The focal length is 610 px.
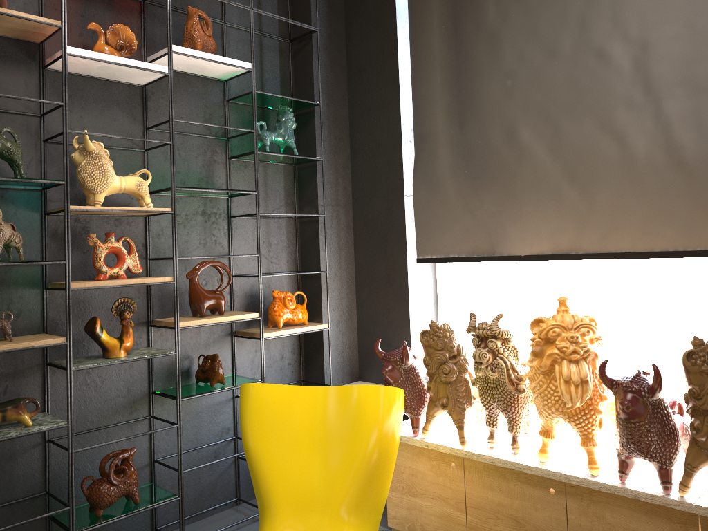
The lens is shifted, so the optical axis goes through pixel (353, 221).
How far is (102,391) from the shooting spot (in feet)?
9.55

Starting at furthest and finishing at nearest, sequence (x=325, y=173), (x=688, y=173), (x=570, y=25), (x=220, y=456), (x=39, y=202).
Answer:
(x=325, y=173) > (x=220, y=456) > (x=570, y=25) > (x=39, y=202) > (x=688, y=173)

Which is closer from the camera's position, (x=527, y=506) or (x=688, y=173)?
(x=527, y=506)

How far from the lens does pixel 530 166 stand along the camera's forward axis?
305cm

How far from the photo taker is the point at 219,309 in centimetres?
318

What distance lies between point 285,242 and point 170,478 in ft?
4.74

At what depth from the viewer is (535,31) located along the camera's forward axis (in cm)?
306

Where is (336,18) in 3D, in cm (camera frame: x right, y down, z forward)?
(-11, -131, 395)

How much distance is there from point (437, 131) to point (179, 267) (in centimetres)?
161

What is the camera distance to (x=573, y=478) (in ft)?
7.34

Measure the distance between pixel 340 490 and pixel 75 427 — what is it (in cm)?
139

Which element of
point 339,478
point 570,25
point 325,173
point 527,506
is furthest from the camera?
point 325,173

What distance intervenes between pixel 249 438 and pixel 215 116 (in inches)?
73.7

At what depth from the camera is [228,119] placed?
3.51m

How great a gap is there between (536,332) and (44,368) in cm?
212

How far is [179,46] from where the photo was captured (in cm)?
303

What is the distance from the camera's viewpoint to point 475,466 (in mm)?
2574

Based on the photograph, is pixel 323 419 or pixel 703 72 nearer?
pixel 323 419

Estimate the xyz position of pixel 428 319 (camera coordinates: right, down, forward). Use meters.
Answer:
(0.45, 0.60, 3.73)

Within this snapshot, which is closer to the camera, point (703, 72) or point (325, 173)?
point (703, 72)

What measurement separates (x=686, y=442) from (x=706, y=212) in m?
0.92

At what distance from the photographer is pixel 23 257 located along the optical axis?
100 inches

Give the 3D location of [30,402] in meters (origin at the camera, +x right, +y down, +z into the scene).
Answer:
(-1.34, 0.75, 2.53)
